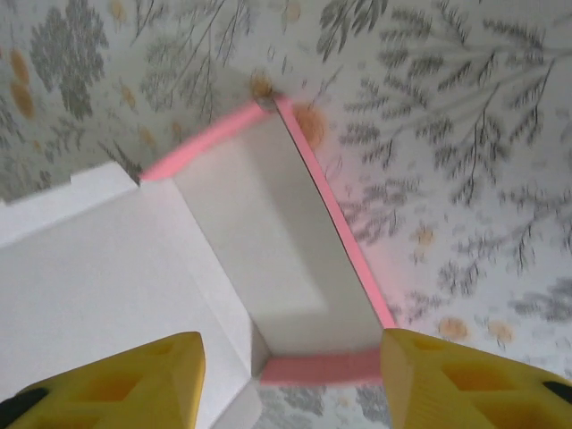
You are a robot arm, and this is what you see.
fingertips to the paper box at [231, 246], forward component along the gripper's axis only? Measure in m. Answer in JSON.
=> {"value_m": 0.194}
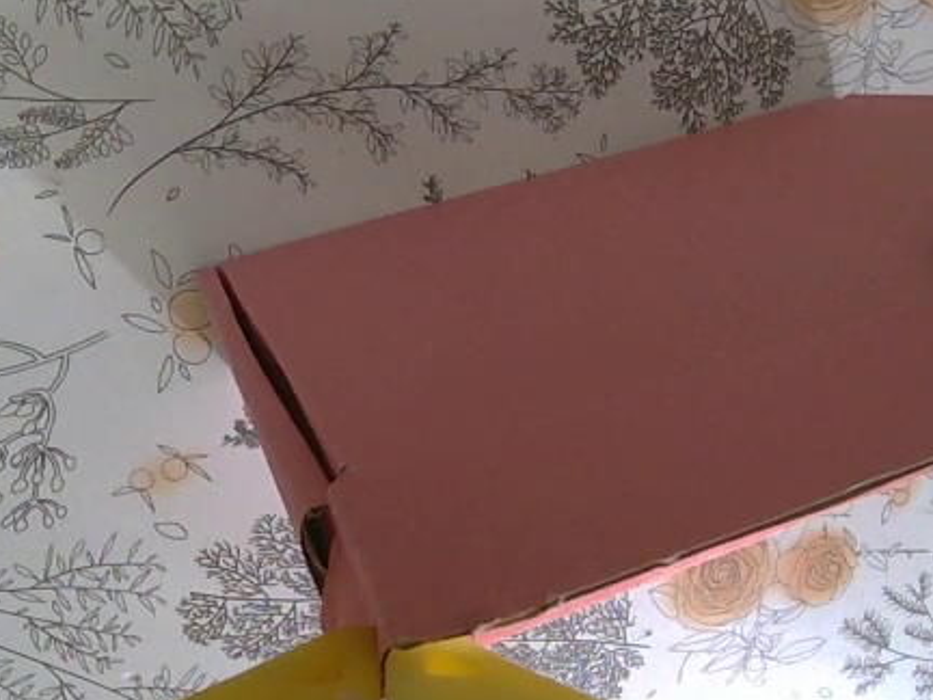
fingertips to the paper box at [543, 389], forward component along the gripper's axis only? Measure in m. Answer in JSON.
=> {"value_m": 0.038}
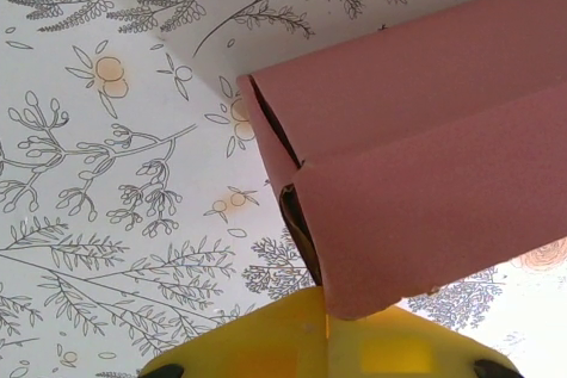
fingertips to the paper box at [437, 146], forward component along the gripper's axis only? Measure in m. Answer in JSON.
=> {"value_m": 0.031}
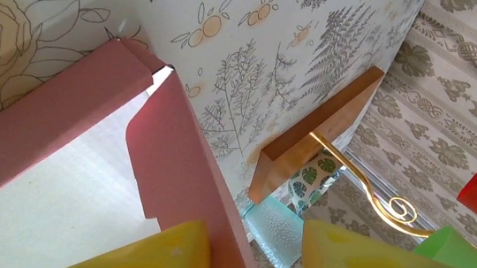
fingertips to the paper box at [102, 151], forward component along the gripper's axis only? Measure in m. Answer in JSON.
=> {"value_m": 0.074}
